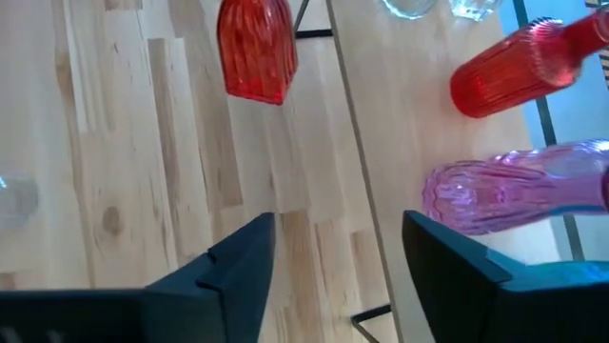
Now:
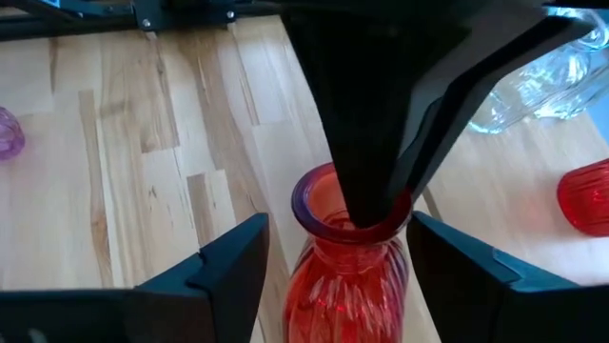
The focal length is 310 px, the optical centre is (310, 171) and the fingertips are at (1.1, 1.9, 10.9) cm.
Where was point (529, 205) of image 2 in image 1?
[425, 89]
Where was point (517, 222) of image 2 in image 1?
[410, 100]
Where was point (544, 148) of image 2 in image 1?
[453, 45]
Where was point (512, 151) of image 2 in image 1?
[423, 41]
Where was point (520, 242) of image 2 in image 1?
[409, 116]
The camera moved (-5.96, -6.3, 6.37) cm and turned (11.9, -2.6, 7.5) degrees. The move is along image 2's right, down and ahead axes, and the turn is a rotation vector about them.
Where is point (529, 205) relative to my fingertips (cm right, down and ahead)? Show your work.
Match in image 1: (425, 89)
Lens distortion: small
Corrected for the turn = (425, 89) rotated by (-11.9, 2.6, -7.5) degrees = (429, 139)
Disparity in x = 429 - 529 = -100 px
Pixels from centre = 429 - 310 = 119 px
Depth = (focal length × move right - pixels from centre × move ahead) / disparity = (310 × (-5.96) - 119 × 6.37) / (-100) = (-1847.6 - 758.03) / (-100) = -2605.63 / (-100) = 26.1 cm
Right of the camera ≈ 18.7 cm
Down from the camera ≈ 2.9 cm
From the fingertips = (right, down, depth) - fingertips = (18.7, 2.9, 26.1) - (1.1, 1.9, 10.9) = (17.6, 1.0, 15.2) cm
Between the fingers? no
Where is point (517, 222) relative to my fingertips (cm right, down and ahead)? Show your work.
Match in image 1: (410, 100)
Lens distortion: small
Corrected for the turn = (410, 100) rotated by (-11.9, 2.6, -7.5) degrees = (417, 152)
Disparity in x = 417 - 517 = -100 px
Pixels from centre = 417 - 310 = 107 px
Depth = (focal length × move right - pixels from centre × move ahead) / disparity = (310 × (-5.96) - 107 × 6.37) / (-100) = (-1847.6 - 681.59) / (-100) = -2529.19 / (-100) = 25.3 cm
Right of the camera ≈ 17.1 cm
Down from the camera ≈ 4.2 cm
From the fingertips = (right, down, depth) - fingertips = (17.1, 4.2, 25.3) - (1.1, 1.9, 10.9) = (16.0, 2.3, 14.4) cm
Between the fingers? no
